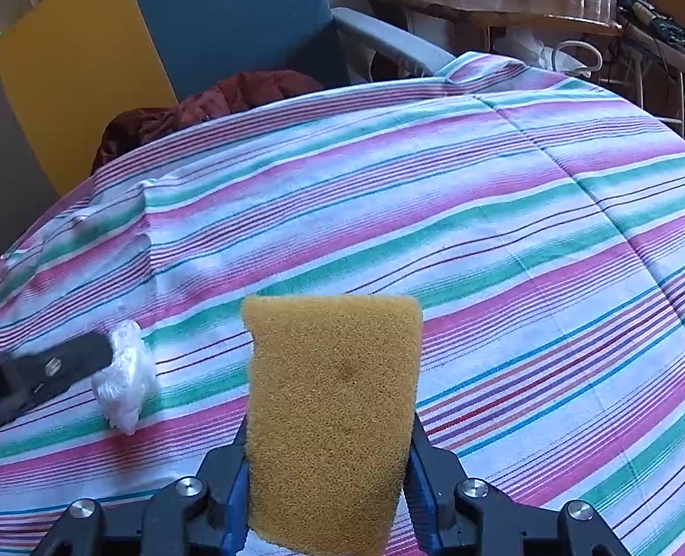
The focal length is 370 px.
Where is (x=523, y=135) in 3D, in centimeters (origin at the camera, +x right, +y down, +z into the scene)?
(16.1, -13.2, 28.3)

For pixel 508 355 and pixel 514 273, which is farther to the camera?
pixel 514 273

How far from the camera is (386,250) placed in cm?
22.4

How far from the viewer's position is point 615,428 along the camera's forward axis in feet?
0.444

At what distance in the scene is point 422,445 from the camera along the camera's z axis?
0.311 ft

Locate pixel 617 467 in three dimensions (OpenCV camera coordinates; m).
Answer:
(0.137, 0.086, 0.123)

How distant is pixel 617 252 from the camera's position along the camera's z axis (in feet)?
0.649

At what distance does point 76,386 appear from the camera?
0.199m

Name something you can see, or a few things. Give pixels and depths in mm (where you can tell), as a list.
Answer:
- wooden side table [499,12]
- dark red garment [213,107]: 423 mm
- yellow-brown sponge [332,417]: 95 mm
- wad [126,378]: 157 mm

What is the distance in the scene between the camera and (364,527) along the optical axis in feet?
0.277

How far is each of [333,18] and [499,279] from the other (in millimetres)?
747

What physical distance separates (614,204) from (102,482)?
399 mm

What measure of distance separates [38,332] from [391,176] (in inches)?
12.60

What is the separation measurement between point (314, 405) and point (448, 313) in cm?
11.6

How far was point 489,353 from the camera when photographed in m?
0.174

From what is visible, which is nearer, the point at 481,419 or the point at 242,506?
the point at 242,506

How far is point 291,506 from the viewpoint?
3.40 inches

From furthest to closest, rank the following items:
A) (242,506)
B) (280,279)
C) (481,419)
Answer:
1. (280,279)
2. (481,419)
3. (242,506)
